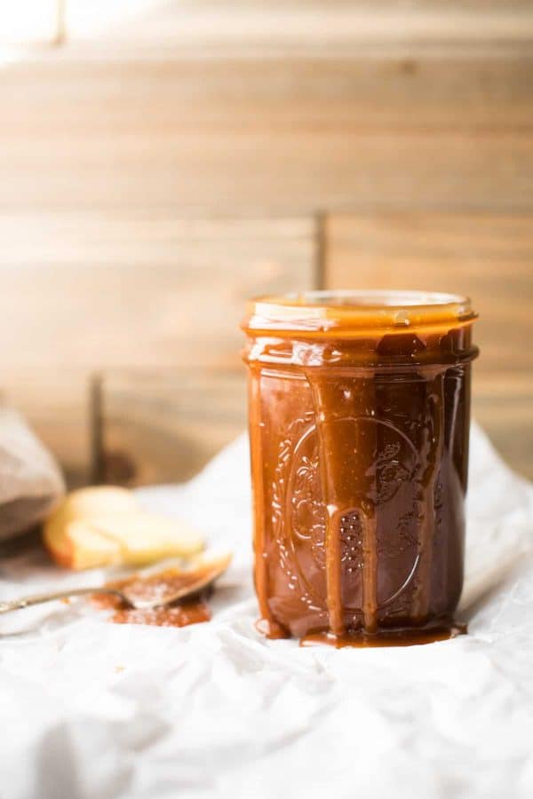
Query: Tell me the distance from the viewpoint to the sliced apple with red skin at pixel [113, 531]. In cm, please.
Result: About 61.9 cm.
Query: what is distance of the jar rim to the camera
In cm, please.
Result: About 47.3 cm.
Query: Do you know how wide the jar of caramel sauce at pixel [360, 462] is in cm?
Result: About 7.6 cm.
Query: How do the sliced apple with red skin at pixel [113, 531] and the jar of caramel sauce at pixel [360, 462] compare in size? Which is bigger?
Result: The jar of caramel sauce.
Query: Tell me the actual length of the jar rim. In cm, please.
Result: About 7.9 cm.
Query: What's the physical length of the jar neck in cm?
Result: About 8.1 cm.
